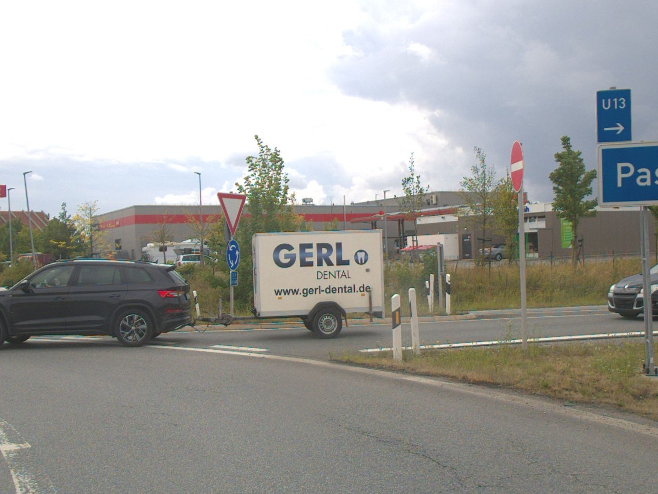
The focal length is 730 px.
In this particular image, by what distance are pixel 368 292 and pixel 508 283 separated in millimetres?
17416

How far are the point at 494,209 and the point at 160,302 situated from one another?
2449 centimetres

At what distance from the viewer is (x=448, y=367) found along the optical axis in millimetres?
9818

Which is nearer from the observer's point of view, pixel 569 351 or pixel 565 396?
pixel 565 396

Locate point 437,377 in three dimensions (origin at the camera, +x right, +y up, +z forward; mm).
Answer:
(1401, -1602, 9451)

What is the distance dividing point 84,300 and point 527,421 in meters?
9.88

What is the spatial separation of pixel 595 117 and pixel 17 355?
10356 mm

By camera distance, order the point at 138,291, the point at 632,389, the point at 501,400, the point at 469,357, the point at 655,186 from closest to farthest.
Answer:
the point at 501,400, the point at 632,389, the point at 655,186, the point at 469,357, the point at 138,291

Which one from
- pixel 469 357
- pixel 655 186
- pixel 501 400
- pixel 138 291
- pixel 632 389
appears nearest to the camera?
pixel 501 400

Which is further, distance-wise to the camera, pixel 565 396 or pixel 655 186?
pixel 655 186

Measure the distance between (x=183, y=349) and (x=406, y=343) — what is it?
411 centimetres

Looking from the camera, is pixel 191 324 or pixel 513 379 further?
pixel 191 324

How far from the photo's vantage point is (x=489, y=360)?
10365mm

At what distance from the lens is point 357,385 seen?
8993mm

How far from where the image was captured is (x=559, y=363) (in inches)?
390

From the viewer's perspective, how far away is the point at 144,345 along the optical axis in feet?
46.6

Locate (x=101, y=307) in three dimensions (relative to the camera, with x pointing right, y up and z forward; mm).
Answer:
(-4395, -1116, 14131)

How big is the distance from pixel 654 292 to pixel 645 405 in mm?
9736

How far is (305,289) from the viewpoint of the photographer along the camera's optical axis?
14796 millimetres

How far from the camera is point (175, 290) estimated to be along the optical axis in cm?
1431

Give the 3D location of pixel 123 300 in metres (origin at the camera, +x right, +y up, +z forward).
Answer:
(-3.99, -0.99, 14.26)

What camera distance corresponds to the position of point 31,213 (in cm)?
5200

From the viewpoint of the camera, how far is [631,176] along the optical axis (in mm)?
9124
